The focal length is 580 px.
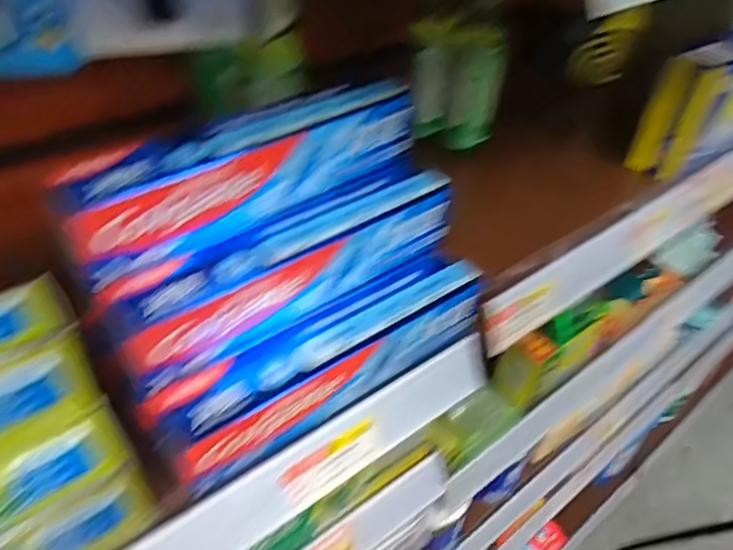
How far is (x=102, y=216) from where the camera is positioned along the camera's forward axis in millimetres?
263

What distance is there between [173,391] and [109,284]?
0.062m

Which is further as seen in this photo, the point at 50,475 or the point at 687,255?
the point at 687,255

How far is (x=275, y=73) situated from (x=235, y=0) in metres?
0.084

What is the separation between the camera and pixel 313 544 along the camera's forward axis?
0.437 m

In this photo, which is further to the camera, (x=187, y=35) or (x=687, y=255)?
(x=687, y=255)

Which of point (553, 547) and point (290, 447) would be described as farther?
point (553, 547)

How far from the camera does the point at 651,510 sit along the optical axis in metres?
1.689

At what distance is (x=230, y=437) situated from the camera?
29.0 centimetres

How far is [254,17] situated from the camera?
33.9cm

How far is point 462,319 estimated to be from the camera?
38.3 centimetres

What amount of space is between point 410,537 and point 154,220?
437mm

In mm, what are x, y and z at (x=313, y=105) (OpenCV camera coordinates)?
(-30, -96, 331)

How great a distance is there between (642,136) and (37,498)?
518 millimetres

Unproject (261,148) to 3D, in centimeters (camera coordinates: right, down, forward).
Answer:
(-5.4, -6.6, 30.1)

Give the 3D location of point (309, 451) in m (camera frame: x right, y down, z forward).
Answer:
(-0.033, 0.102, 0.335)

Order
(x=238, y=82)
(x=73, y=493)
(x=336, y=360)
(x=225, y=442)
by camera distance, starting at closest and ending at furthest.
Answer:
(x=73, y=493)
(x=225, y=442)
(x=336, y=360)
(x=238, y=82)

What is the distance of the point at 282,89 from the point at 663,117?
31.4 cm

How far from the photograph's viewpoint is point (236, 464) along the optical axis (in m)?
0.305

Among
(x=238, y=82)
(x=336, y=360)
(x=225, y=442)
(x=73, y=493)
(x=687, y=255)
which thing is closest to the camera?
(x=73, y=493)

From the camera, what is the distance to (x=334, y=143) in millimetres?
333

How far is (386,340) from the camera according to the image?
0.348 meters

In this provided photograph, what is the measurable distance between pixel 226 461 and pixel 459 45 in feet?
1.219
